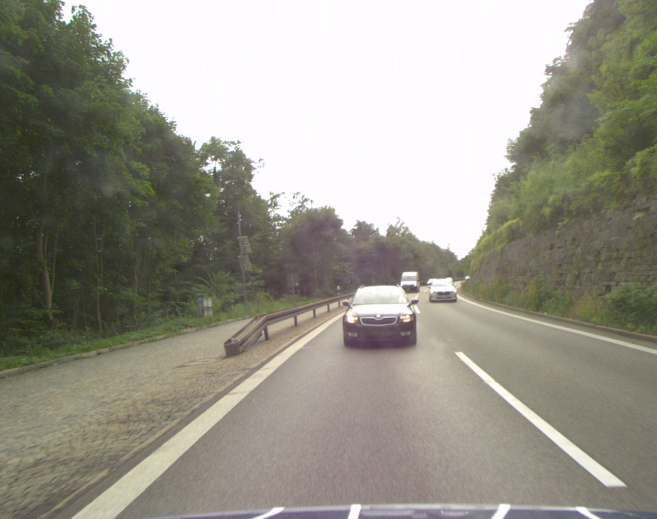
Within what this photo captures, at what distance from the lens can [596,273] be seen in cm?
1460

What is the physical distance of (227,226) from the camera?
169 ft

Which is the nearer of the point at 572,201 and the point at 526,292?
the point at 572,201

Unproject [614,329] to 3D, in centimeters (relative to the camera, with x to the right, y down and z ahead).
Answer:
(788, 193, 1148)

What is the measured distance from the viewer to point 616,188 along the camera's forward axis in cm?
1531

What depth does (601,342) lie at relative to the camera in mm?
10460

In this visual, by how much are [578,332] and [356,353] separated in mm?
7048

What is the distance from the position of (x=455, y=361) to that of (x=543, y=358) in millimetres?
1795

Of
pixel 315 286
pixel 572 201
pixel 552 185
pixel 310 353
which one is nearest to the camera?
pixel 310 353

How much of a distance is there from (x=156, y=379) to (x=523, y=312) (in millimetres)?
15532

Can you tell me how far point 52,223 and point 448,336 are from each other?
15.1 meters

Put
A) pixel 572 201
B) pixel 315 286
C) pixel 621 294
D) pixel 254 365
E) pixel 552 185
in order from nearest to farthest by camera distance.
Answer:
pixel 254 365
pixel 621 294
pixel 572 201
pixel 552 185
pixel 315 286

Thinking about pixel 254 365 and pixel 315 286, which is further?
pixel 315 286

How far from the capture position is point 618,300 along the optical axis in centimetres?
1166

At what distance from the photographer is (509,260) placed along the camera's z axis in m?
28.0

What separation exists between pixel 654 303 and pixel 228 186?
51.6 metres

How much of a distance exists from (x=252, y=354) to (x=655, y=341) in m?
9.53

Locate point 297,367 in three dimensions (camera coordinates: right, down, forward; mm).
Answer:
(-592, 2150, 8625)

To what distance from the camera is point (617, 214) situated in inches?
562

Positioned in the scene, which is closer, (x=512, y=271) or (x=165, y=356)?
(x=165, y=356)

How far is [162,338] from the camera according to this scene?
65.8ft

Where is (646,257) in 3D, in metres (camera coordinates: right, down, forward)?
(9.08, -0.05, 12.00)

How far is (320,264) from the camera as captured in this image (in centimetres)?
6047
